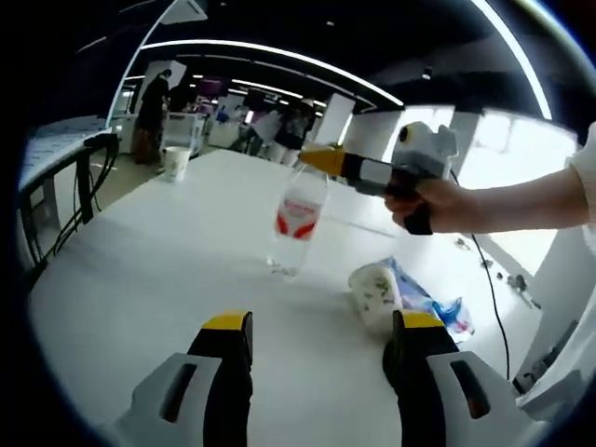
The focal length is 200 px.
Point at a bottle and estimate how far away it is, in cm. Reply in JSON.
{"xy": [307, 191], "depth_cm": 21.8}
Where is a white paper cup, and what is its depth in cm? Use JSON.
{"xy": [177, 154], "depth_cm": 36.1}
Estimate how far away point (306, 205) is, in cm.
22.0
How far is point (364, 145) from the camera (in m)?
4.94
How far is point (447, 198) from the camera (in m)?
0.20
